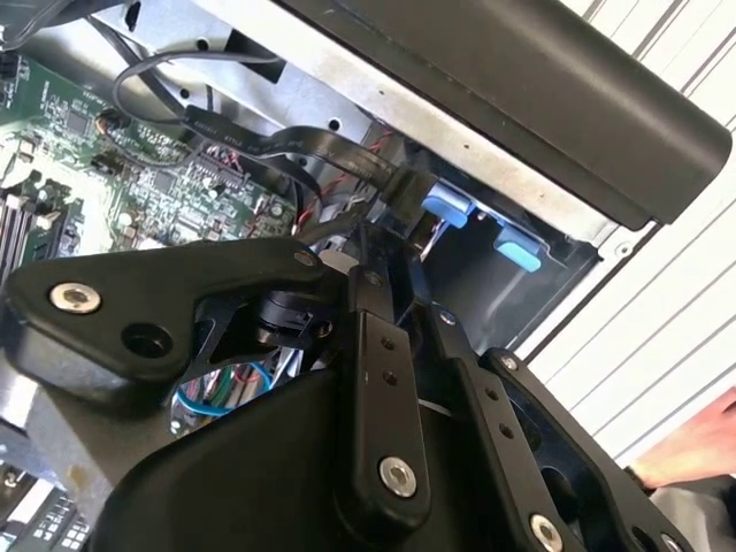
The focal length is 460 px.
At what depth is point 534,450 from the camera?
0.11m

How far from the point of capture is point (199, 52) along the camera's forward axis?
18.4 centimetres

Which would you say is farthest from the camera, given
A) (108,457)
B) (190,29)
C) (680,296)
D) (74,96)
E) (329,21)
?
(680,296)

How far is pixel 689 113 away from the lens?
0.420 feet

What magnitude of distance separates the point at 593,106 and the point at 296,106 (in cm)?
11.9

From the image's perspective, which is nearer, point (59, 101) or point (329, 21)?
point (329, 21)

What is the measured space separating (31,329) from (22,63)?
0.952 feet

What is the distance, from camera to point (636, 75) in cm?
12.5

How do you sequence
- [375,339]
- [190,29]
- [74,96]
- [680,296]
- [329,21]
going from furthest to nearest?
[680,296] → [74,96] → [190,29] → [329,21] → [375,339]

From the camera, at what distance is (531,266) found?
6.10 inches

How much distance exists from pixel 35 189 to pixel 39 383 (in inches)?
11.88

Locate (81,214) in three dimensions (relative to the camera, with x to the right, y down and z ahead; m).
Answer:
(-0.195, -0.041, 0.309)

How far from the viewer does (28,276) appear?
6.9 cm

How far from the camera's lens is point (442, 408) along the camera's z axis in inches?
3.82

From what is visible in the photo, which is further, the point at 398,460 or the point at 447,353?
the point at 447,353

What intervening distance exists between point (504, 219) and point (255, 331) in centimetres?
9.2

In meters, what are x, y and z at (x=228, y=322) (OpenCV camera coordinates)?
(-0.030, 0.011, 0.100)

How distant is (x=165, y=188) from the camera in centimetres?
29.6

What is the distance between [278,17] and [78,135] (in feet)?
0.76

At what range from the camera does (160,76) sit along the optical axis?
27.6 centimetres

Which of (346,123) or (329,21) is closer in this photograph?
(329,21)

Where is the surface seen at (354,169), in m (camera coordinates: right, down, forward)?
(-0.003, -0.026, 0.115)

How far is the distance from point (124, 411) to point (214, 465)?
17 mm
